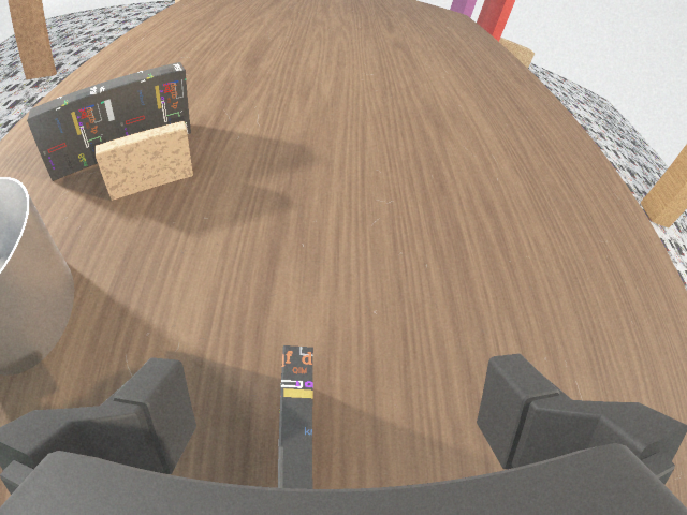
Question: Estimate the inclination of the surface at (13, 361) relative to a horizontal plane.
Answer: approximately 87 degrees

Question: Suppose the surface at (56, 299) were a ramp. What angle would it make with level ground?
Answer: approximately 87 degrees

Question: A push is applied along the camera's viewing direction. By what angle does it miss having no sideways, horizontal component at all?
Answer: approximately 38 degrees

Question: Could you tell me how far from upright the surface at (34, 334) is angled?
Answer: approximately 3 degrees

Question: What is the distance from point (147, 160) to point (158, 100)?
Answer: approximately 3in

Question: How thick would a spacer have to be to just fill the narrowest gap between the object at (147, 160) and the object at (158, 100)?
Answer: approximately 2in

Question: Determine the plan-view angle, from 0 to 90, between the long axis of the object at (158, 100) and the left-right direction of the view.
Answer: approximately 34 degrees

